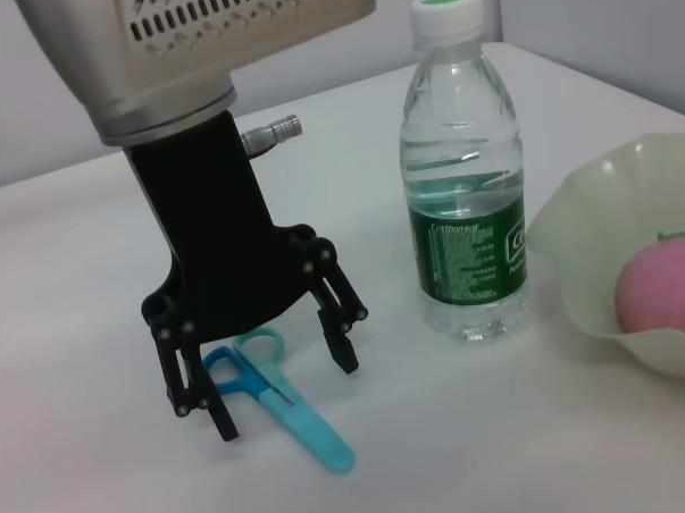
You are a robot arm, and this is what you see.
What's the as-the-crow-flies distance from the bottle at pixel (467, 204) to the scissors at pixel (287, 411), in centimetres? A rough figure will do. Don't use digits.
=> Fourteen centimetres.
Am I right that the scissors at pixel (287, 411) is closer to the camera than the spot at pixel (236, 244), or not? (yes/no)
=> No.
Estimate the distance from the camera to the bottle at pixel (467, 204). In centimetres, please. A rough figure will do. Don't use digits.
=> Thirty-three centimetres.
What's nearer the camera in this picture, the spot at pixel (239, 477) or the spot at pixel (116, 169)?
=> The spot at pixel (239, 477).
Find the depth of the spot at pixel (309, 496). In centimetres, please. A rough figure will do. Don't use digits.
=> Thirty-one centimetres.
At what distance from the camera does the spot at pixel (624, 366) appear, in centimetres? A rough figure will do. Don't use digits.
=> Thirty-four centimetres.
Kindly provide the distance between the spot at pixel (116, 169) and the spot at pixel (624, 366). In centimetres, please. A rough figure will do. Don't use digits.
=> Fifty-two centimetres.
